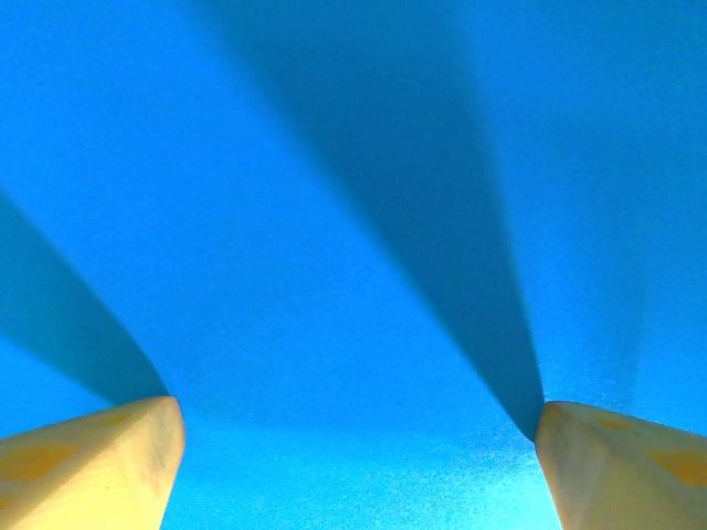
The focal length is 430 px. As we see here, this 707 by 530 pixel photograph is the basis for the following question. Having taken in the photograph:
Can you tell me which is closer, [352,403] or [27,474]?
[27,474]

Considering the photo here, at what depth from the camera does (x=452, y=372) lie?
0.090 m

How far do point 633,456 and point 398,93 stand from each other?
2.80 inches

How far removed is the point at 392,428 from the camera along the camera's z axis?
9.3 cm

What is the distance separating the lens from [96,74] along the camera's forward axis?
0.077m

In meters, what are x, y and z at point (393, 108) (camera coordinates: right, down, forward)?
(0.007, -0.028, 0.077)

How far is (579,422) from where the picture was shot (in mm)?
78

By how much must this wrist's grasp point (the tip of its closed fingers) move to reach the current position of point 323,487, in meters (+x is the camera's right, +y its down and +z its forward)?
(-0.008, 0.017, 0.005)

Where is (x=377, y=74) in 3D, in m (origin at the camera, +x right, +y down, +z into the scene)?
(0.004, -0.034, 0.076)

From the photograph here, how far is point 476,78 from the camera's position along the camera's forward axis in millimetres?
76

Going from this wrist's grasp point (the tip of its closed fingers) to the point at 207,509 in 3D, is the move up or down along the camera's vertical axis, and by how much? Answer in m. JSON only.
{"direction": "down", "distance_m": 0.024}

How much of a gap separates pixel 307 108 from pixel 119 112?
35 mm

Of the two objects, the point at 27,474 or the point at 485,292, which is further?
the point at 485,292

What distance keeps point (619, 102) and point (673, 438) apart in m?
0.059

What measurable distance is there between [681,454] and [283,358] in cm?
7.2

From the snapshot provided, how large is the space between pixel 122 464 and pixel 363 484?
2.02 inches

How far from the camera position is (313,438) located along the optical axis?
0.095 metres

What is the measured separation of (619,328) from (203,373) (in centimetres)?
8.7

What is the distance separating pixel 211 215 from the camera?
0.273 ft

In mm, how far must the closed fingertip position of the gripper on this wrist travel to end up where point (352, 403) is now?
5

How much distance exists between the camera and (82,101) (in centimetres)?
7.9

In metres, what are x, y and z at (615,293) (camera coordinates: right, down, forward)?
(0.052, 0.006, 0.084)

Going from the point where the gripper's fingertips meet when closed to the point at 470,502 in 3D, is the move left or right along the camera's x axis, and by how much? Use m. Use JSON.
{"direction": "right", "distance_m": 0.025}

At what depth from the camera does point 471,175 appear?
0.080m
